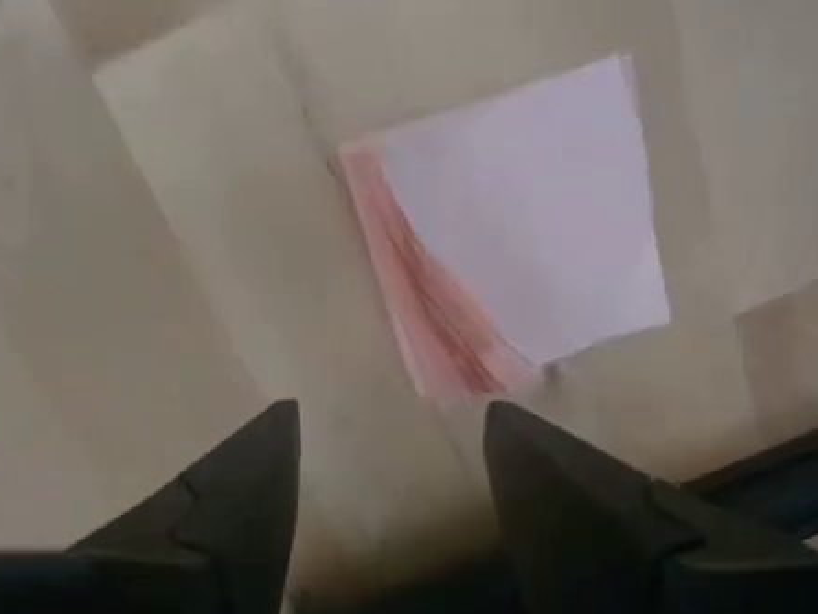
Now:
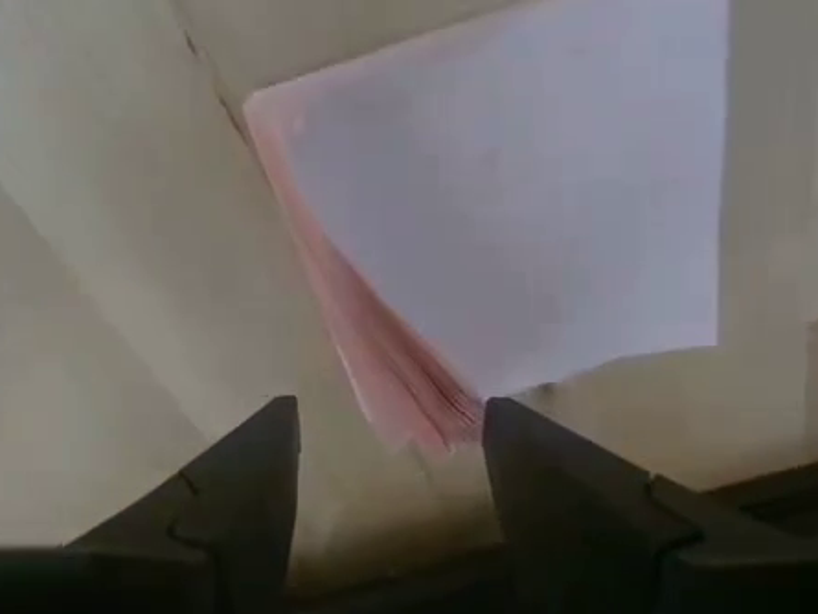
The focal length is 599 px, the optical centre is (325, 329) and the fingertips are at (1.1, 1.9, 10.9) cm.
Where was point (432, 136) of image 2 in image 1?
[464, 175]
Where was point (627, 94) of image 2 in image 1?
[584, 146]
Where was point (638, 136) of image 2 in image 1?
[594, 173]
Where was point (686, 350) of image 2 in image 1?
[649, 330]
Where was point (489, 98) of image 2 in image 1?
[500, 150]
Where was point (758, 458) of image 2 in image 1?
[724, 440]
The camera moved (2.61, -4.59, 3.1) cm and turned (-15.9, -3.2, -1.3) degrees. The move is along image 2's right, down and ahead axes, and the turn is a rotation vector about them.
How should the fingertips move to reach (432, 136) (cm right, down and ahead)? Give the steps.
Match in image 1: (464, 175)
Lens distortion: small
With the camera's turn undone = (464, 175) rotated by (15.9, 3.2, 1.3) degrees = (525, -21)
Disparity in y = -21 - 136 = -157 px
Pixels from centre = -21 - 329 = -350 px
Depth = (focal length * move down - pixels from centre * move ahead) / disparity = (599 * (-4.59) - (-350) * 3.1) / (-157) = (-2749.41 - (-1085)) / (-157) = -1664.41 / (-157) = 10.6 cm
Right of the camera = (x - centre x) * depth / focal length = (432 - 325) * 10.6 / 599 = 1.9 cm
Down from the camera = (y - centre y) * depth / focal length = (136 - 329) * 10.6 / 599 = -3.4 cm
From the fingertips = (right, down, depth) - fingertips = (1.9, -3.4, 10.6) - (1.1, 1.9, 10.9) = (0.8, -5.3, -0.3) cm
Would closing now pinch that exact spot? no
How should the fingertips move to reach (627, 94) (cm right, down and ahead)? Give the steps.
Match in image 1: (584, 146)
Lens distortion: small
With the camera's turn undone = (584, 146) rotated by (15.9, 3.2, 1.3) degrees = (672, -60)
Disparity in y = -60 - 94 = -154 px
Pixels from centre = -60 - 329 = -389 px
Depth = (focal length * move down - pixels from centre * move ahead) / disparity = (599 * (-4.59) - (-389) * 3.1) / (-154) = (-2749.41 - (-1205.9)) / (-154) = -1543.51 / (-154) = 10.0 cm
Right of the camera = (x - centre x) * depth / focal length = (627 - 325) * 10.0 / 599 = 5.0 cm
Down from the camera = (y - centre y) * depth / focal length = (94 - 329) * 10.0 / 599 = -3.9 cm
From the fingertips = (right, down, depth) - fingertips = (5.0, -3.9, 10.0) - (1.1, 1.9, 10.9) = (3.9, -5.8, -0.9) cm
Would closing now pinch that exact spot? no
